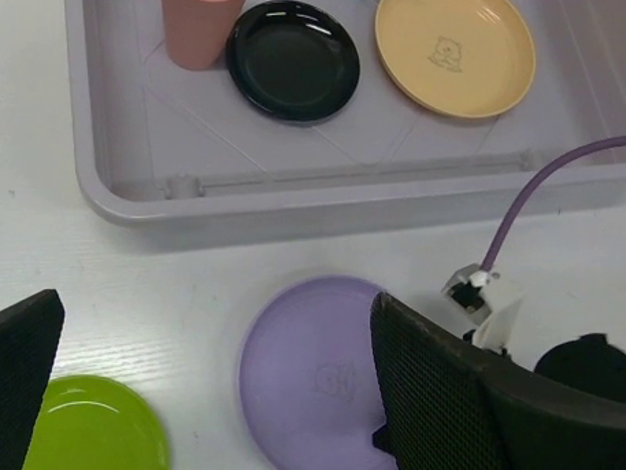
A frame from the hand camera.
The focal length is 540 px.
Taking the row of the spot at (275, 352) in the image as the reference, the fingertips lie above it.
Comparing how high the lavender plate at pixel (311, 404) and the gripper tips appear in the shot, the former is lower.
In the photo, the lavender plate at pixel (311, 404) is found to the right of the gripper.
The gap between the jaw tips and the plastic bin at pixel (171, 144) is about 422 millimetres.
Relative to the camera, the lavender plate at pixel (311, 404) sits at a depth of 501 millimetres.
